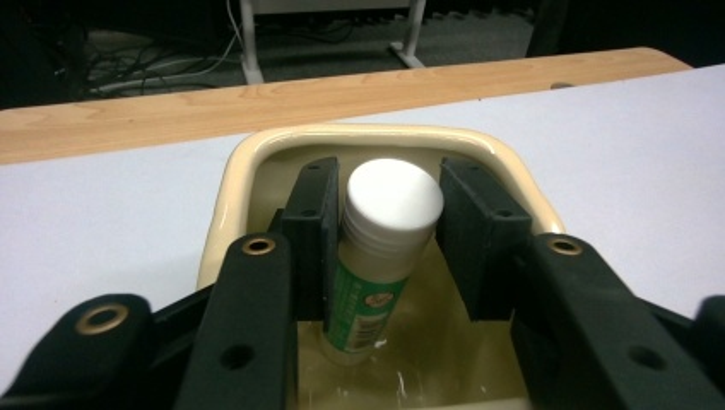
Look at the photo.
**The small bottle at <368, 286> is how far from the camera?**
The camera is separated from the small bottle at <368, 286> by 0.103 metres.

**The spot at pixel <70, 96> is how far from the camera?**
The camera is separated from the spot at pixel <70, 96> by 1.186 metres.

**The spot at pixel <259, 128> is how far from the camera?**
The camera is separated from the spot at pixel <259, 128> by 0.301 metres.

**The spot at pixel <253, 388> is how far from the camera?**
The camera is separated from the spot at pixel <253, 388> by 0.047 metres.

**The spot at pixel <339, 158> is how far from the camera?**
The camera is separated from the spot at pixel <339, 158> by 0.096 metres.

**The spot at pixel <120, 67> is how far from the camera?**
The camera is separated from the spot at pixel <120, 67> by 1.501 metres.

